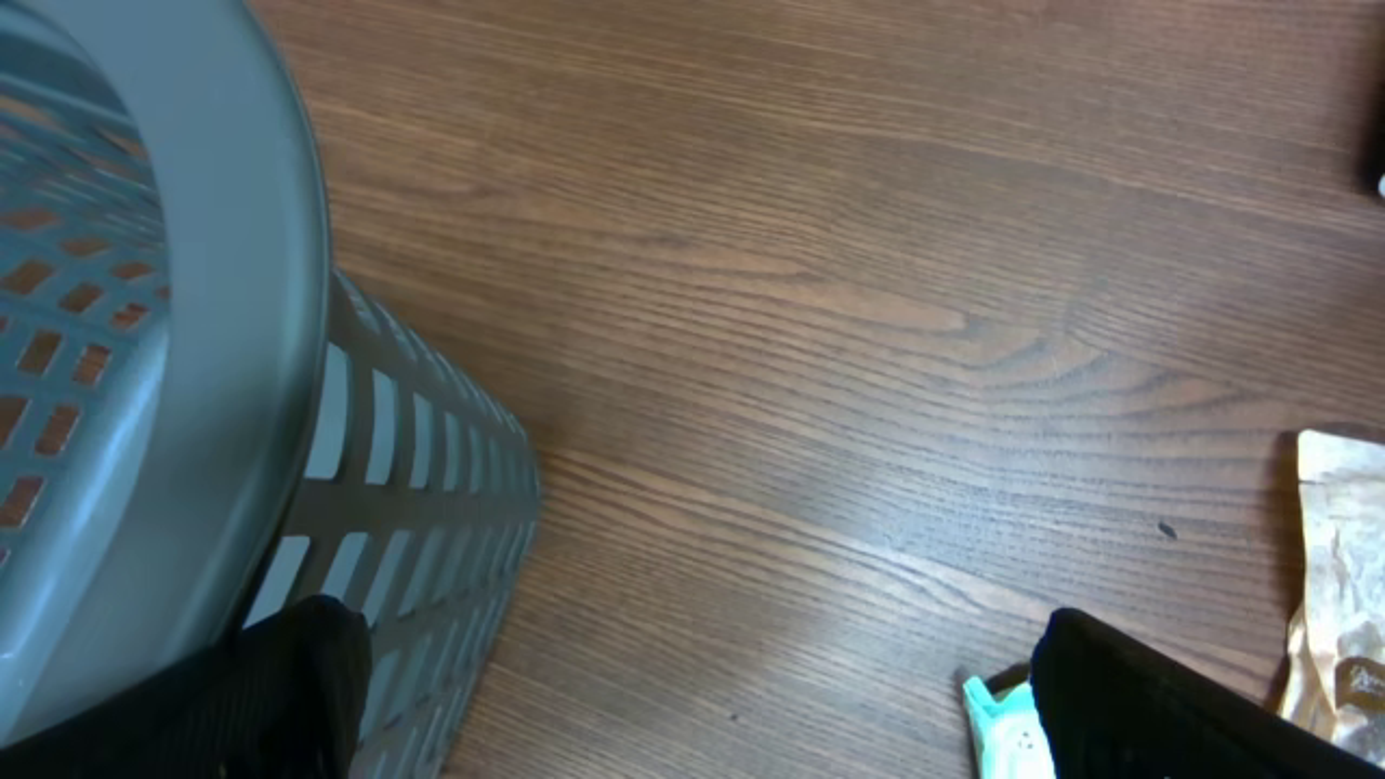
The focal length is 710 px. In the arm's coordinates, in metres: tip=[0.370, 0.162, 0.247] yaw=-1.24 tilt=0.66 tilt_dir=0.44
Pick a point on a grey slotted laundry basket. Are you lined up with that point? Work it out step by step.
Grey slotted laundry basket: at (247, 433)
Spot straight below the gripper: (738, 564)
Gap right in the picture ~ -0.050 m
Gap up in the picture ~ 0.024 m
Picture right, in the arm's axes = (cos(yaw), sin(yaw)) = (cos(-1.24), sin(-1.24)) = (0.325, -0.946)
Picture up, in the arm's axes = (-sin(yaw), cos(yaw)) = (0.946, 0.325)
Move = gap right * picture right + gap up * picture up = -0.050 * (0.325, -0.946) + 0.024 * (0.946, 0.325) = (0.006, 0.055) m
Goal = tip + move = (0.370, 0.162) + (0.006, 0.055) = (0.376, 0.217) m
Length of the move = sqrt(0.006**2 + 0.055**2) = 0.055 m
Lined up (within 0.02 m)? 0.055 >= 0.02, so no
